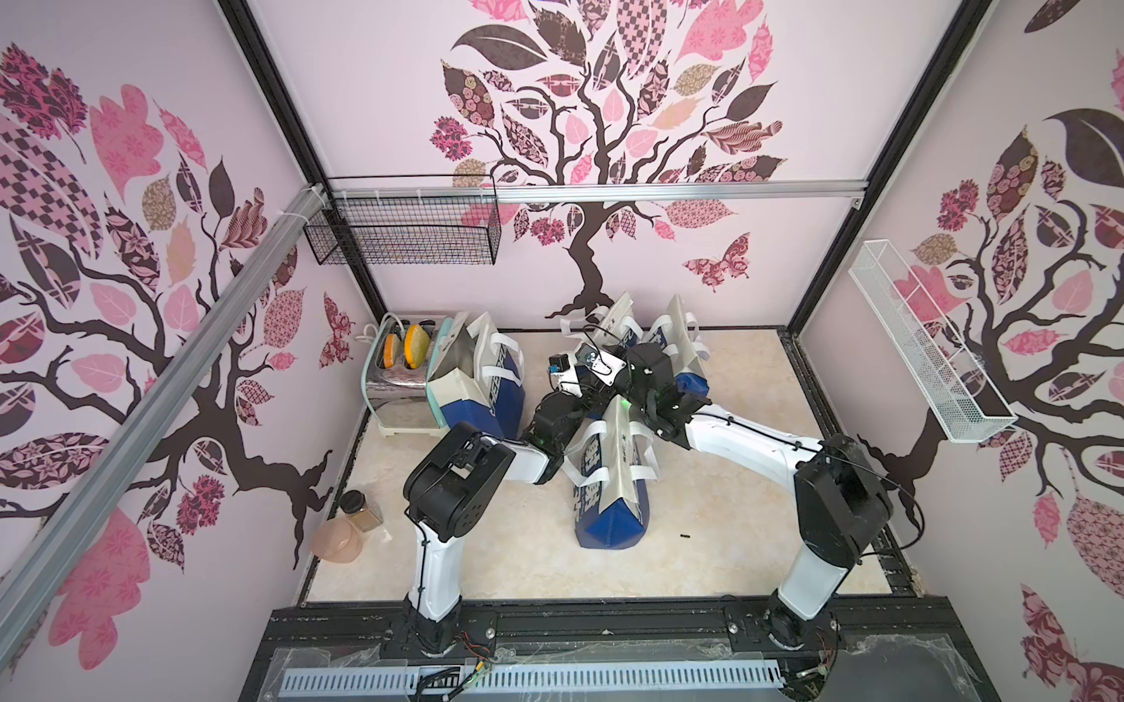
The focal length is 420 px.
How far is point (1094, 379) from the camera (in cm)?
55.5
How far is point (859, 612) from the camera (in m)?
0.780
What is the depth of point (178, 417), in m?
0.573
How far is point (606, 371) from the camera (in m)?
0.748
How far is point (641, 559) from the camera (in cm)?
83.9
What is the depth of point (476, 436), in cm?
59.4
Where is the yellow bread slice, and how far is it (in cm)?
(417, 340), 94.9 cm
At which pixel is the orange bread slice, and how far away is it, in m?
(392, 347), 0.927 m
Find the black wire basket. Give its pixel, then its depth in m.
(376, 220), 0.961 m
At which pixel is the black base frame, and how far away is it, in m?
(881, 648), 0.735 m
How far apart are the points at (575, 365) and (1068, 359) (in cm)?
71.8
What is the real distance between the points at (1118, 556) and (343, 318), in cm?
140.1
